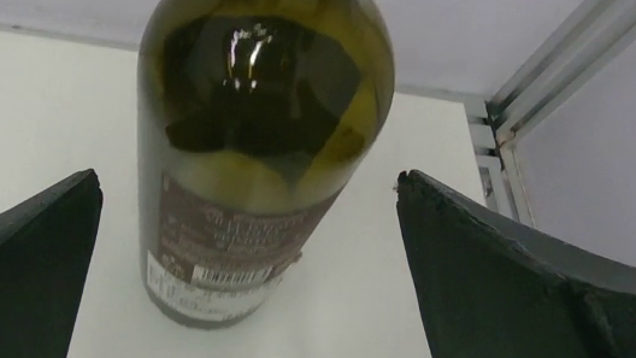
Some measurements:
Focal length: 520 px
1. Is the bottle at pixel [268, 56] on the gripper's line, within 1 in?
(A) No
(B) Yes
(A)
